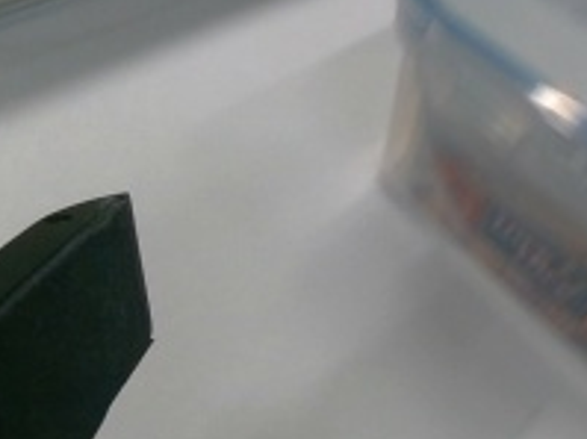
How far back from the lens is point x=125, y=293?
a) 10 cm
b) 5 cm
Answer: a) 10 cm
distance from camera to point x=523, y=360?
a) 8 cm
b) 16 cm
Answer: b) 16 cm
is the camera less than 9.2 cm away from point x=452, y=254
a) No
b) Yes
Answer: a) No
the depth at point x=284, y=128?
a) 21 cm
b) 10 cm
Answer: a) 21 cm
